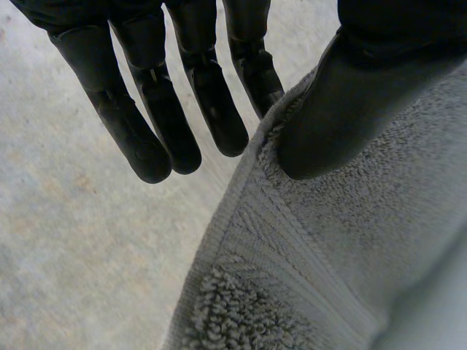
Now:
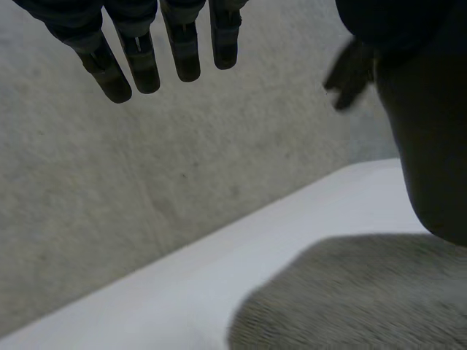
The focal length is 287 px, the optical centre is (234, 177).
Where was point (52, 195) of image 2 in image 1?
[177, 222]
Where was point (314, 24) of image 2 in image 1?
out of view
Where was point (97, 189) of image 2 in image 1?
[205, 206]
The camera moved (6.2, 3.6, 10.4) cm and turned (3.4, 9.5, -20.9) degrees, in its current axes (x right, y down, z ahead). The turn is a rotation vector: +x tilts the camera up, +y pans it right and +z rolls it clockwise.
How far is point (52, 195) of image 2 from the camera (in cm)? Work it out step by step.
Same point in image 1: (177, 222)
Lens distortion: small
Corrected for the turn = (177, 222) rotated by (-3.4, -9.5, 20.9) degrees = (109, 208)
Shift in x = 109 - 52 = 57 px
Pixels from centre = 109 - 234 = -125 px
Depth = (focal length * move right - pixels from centre * move ahead) / shift = (287 * 6.2 - (-125) * 10.4) / 57 = (1779.4 - (-1300)) / 57 = 3079.4 / 57 = 54.0 cm
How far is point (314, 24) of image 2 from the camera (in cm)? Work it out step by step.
Same point in image 1: out of view, so can't triangulate
Depth: about 90.2 cm
